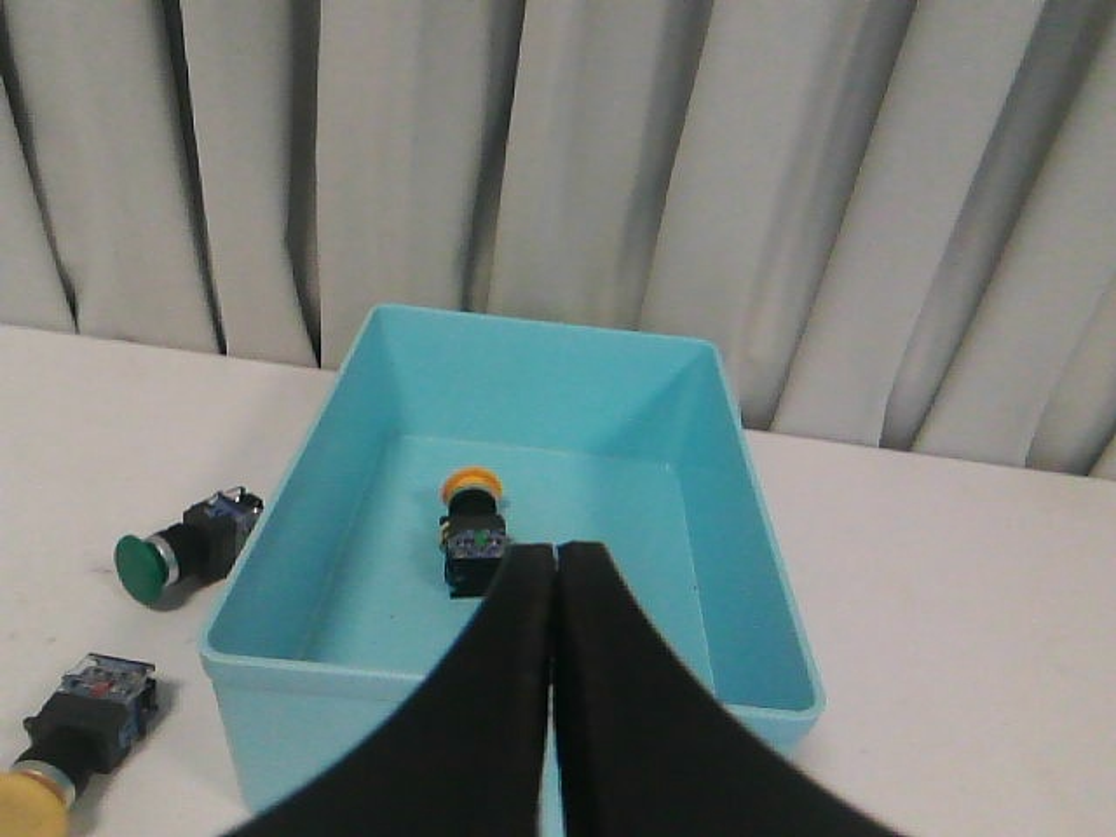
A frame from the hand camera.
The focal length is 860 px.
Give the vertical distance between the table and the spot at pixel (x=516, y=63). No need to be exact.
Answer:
25 cm.
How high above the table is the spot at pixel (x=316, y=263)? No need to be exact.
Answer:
9 cm.
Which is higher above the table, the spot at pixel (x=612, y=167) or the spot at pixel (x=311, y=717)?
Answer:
The spot at pixel (x=612, y=167).
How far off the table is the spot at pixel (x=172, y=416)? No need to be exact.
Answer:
0 cm.
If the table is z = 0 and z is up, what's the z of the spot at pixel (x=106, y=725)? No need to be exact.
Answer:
3 cm.
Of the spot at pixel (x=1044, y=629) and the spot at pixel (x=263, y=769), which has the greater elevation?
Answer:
The spot at pixel (x=263, y=769).
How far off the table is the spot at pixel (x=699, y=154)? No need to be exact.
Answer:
22 cm.
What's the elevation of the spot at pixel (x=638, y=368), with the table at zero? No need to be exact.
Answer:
8 cm.
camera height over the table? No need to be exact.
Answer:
36 cm.
